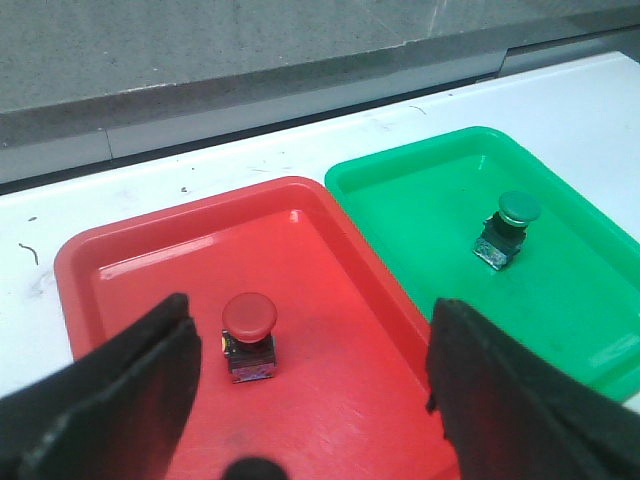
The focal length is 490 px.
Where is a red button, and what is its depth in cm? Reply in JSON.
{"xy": [250, 314], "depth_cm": 34.3}
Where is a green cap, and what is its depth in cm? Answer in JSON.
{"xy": [521, 209], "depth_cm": 46.6}
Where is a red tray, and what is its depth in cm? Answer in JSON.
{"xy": [341, 414], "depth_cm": 37.6}
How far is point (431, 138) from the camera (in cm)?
59.7
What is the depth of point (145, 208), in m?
0.513
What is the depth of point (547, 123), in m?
0.704
